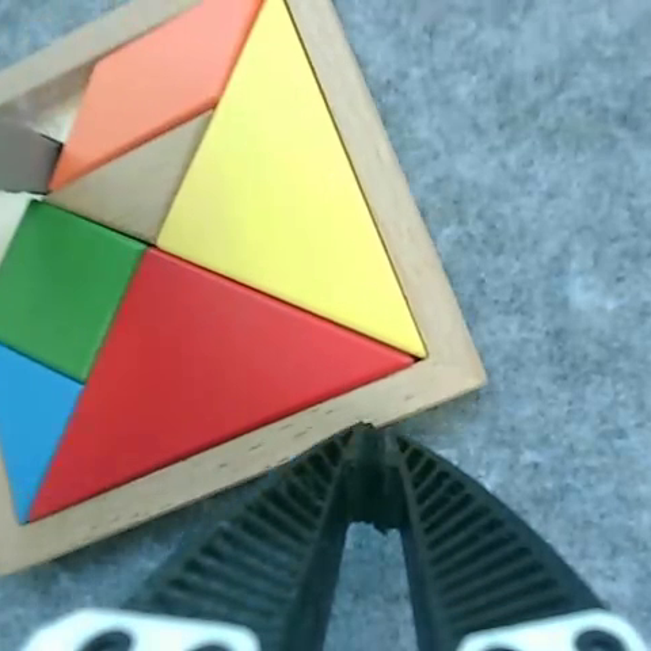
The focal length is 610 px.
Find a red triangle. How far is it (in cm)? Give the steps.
Pixel: (206, 360)
Edge pixels: (145, 254), (222, 441)
Size in the image = √((222 - 145)² + (441 - 254)²) = 202 px
Actual size ≈ 4.7 cm
Distance from the camera = focal length × actual size / size in the image = 610 × 4.7 / 202 = 14.2 cm
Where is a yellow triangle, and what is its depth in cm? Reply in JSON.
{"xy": [270, 213], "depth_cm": 13.8}
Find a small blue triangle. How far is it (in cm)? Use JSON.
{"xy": [33, 399], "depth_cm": 14.2}
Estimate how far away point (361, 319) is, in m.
0.133
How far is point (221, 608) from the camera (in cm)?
7.8
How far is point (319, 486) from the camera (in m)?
0.104
